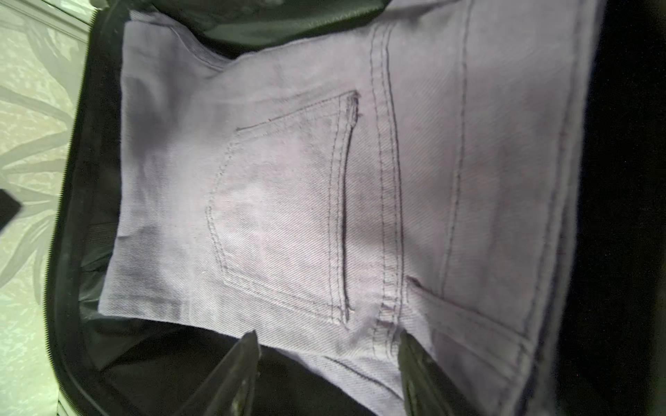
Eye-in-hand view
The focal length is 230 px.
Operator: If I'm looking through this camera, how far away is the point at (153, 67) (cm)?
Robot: Approx. 21.5 centimetres
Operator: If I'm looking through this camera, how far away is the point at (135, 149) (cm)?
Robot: Approx. 22.3 centimetres
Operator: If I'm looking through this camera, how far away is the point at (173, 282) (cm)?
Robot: Approx. 22.4 centimetres
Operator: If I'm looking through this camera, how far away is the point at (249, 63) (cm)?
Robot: Approx. 19.0 centimetres
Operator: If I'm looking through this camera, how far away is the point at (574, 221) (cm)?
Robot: Approx. 7.3 centimetres
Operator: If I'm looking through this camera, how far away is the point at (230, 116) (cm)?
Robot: Approx. 20.0 centimetres
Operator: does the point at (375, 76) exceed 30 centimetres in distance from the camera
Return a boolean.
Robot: False
